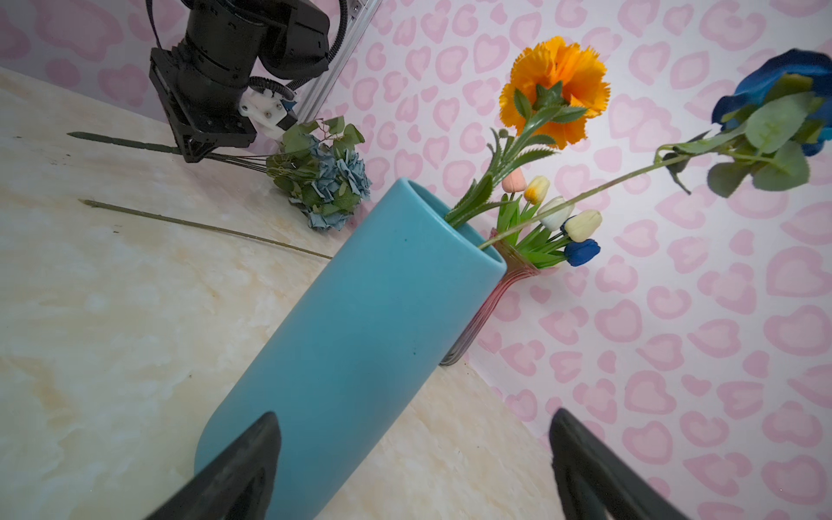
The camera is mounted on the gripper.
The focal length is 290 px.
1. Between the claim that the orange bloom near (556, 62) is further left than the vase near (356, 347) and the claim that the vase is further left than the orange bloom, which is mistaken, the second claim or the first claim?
The first claim.
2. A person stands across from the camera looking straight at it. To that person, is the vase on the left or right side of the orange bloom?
Right.
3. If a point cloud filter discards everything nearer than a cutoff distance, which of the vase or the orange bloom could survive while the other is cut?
The orange bloom.
